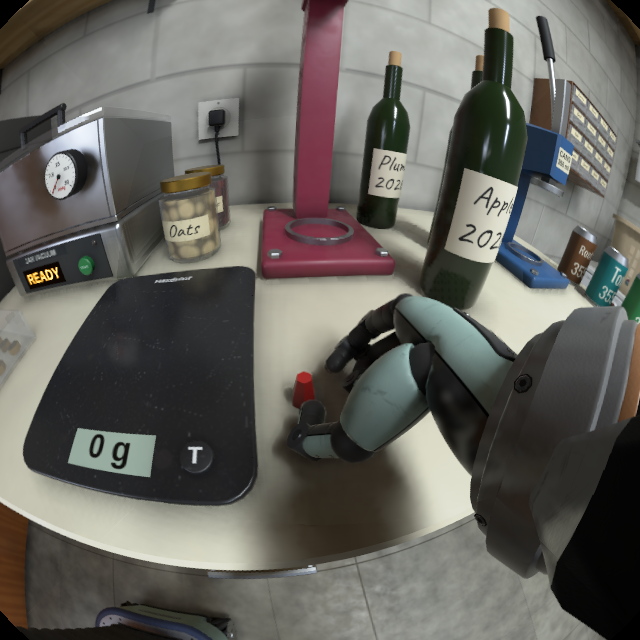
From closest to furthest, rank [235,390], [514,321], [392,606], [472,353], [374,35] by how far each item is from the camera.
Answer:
1. [472,353]
2. [235,390]
3. [514,321]
4. [374,35]
5. [392,606]

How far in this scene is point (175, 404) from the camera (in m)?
0.126

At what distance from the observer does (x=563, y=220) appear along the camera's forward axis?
68.5 centimetres

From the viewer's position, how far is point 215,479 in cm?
9.8

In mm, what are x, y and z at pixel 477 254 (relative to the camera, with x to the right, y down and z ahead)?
(145, -60, 205)

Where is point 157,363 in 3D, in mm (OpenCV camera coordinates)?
(-107, 29, 147)

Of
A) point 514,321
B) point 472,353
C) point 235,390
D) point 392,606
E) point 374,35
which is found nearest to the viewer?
point 472,353

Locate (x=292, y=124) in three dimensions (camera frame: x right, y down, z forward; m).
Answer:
(-0.057, -0.407, 0.434)

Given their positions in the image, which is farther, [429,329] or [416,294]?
[416,294]

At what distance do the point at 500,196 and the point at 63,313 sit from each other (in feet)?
1.542

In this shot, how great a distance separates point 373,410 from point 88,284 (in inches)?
14.94

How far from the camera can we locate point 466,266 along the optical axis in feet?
0.709

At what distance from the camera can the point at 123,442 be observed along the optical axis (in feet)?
0.331

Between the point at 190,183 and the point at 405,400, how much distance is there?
0.299 m

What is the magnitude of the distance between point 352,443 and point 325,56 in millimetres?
415

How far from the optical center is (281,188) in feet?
1.715

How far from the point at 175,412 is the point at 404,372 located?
0.121 metres

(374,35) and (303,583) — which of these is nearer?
(374,35)

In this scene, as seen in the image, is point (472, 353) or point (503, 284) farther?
point (503, 284)

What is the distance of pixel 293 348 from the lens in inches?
7.64

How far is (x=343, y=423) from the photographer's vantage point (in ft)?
0.282

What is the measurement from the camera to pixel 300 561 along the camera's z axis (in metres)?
0.084

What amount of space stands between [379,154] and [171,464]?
44.9 cm
